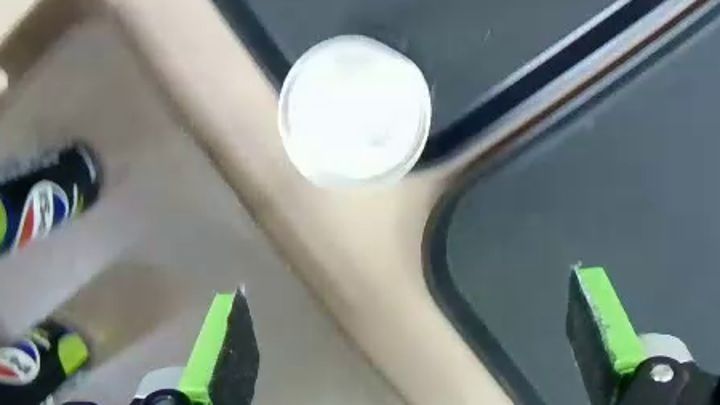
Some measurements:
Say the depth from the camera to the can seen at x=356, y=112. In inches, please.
7.5in
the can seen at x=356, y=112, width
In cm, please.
5.1cm
